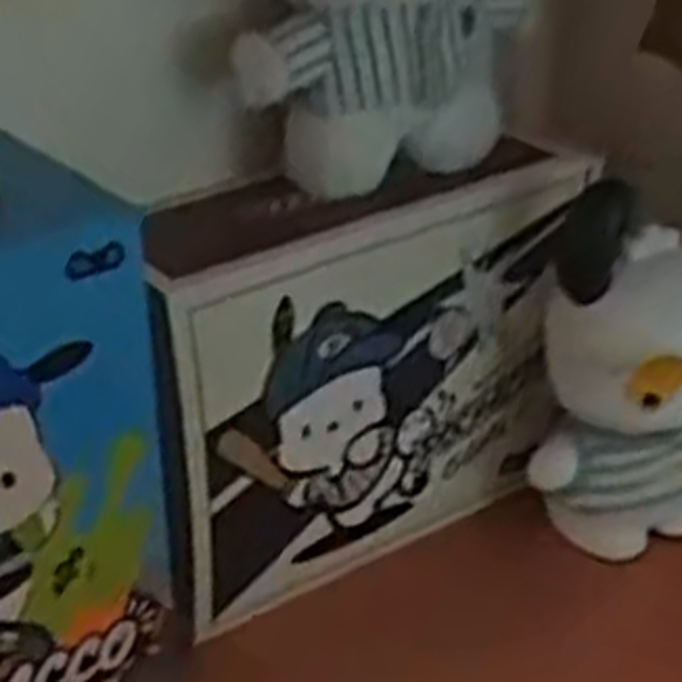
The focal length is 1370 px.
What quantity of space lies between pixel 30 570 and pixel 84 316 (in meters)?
0.107

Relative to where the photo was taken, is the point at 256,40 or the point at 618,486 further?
the point at 618,486

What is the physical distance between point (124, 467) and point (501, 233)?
0.754 feet

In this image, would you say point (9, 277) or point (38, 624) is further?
point (38, 624)

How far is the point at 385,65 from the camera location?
0.635 m

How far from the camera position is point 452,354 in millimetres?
695

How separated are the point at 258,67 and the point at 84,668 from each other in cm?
28.3

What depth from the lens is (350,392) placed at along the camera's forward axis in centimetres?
65.6

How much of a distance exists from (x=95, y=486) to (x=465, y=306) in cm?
22.4

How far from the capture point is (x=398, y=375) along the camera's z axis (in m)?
0.675

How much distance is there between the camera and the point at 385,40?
0.631 metres

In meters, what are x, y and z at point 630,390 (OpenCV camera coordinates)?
(0.137, 0.024, 0.661)

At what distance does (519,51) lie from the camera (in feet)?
2.310

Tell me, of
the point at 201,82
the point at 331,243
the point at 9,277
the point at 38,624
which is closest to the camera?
the point at 9,277

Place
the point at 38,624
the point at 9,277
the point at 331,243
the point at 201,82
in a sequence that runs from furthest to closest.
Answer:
the point at 201,82
the point at 331,243
the point at 38,624
the point at 9,277

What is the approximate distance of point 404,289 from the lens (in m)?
0.653

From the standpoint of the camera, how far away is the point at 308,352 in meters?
0.636

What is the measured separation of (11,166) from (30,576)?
166 mm

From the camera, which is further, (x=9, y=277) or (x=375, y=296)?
(x=375, y=296)

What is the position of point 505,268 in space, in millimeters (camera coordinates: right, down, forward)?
(80, -35, 683)

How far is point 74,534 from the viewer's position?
1.817ft

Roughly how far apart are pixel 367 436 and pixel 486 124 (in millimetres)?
167

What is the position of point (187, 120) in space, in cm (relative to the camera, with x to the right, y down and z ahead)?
(-7.8, -11.1, 70.2)
